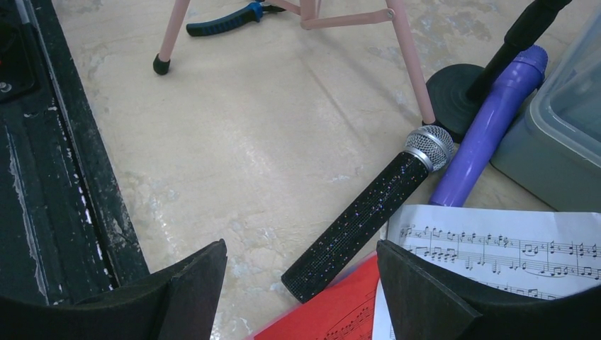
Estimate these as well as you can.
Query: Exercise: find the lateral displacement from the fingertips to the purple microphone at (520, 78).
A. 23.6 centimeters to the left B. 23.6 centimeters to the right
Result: B. 23.6 centimeters to the right
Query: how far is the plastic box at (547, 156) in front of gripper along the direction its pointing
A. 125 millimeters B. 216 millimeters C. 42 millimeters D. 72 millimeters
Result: A. 125 millimeters
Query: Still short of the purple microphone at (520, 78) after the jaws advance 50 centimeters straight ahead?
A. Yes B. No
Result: B. No
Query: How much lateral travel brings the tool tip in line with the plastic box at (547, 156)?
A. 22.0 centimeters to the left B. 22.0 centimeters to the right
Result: B. 22.0 centimeters to the right
